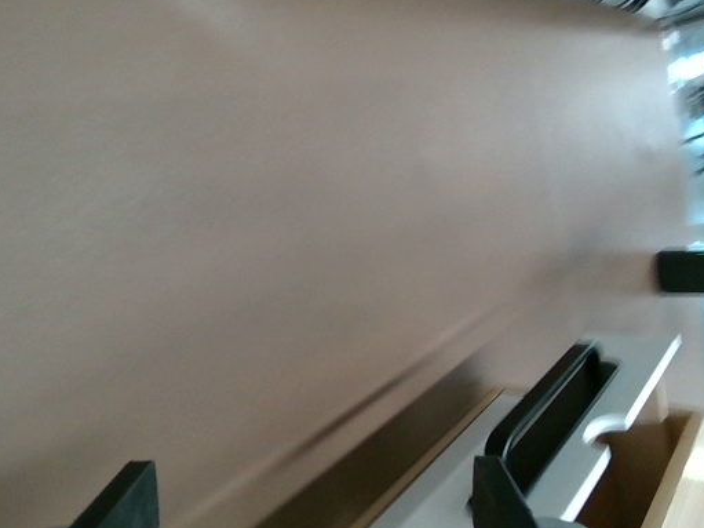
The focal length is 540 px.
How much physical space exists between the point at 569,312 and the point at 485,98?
333mm

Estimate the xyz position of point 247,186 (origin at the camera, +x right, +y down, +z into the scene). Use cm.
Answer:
(-7.3, -5.4, 37.3)

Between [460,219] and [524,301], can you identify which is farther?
[524,301]

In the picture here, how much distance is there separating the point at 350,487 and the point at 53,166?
0.321 metres

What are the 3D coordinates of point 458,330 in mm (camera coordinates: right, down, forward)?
(109, 68, 551)

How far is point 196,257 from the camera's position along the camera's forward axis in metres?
0.345

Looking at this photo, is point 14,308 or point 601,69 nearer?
point 14,308

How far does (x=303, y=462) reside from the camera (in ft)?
1.320

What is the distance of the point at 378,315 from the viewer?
46.4 cm

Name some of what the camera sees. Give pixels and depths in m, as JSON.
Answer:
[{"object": "drawer", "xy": [595, 385], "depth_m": 0.425}]

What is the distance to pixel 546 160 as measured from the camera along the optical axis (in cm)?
71.3

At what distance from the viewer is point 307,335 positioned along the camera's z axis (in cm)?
40.8

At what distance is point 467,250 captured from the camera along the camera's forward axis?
569 mm

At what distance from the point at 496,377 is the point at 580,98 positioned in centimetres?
47.0

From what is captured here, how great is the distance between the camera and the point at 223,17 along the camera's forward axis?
36.3 cm

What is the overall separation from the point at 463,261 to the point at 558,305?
0.240 metres

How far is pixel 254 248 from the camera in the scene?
37.6cm

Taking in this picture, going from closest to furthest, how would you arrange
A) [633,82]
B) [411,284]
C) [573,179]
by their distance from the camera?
1. [411,284]
2. [573,179]
3. [633,82]
